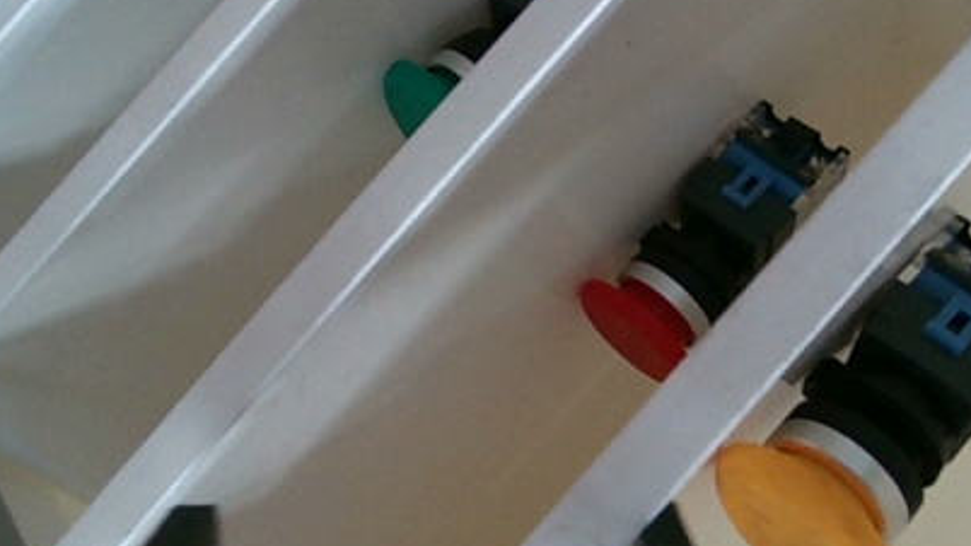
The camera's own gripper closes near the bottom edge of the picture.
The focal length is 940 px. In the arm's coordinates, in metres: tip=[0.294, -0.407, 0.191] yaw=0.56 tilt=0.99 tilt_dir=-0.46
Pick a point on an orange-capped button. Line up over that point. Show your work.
Orange-capped button: pixel (810, 523)
Spot straight below the gripper: (315, 399)
Offset right in the image ≈ 0.061 m
Offset up in the image ≈ -0.014 m
Image right, in the arm's axes = (cos(yaw), sin(yaw)) = (cos(0.56), sin(0.56)) = (0.847, 0.531)
Image up, in the arm's axes = (-sin(yaw), cos(yaw)) = (-0.531, 0.847)
Move = offset right · image right + offset up · image up = 0.061 · (0.847, 0.531) + (-0.014) · (-0.531, 0.847) = (0.059, 0.021) m
New position = tip + move = (0.294, -0.407) + (0.059, 0.021) = (0.353, -0.386) m
Length of the move = √(0.059² + 0.021²) = 0.063 m
Already lined up (within 0.02 m)? 0.063 ≥ 0.02, so no
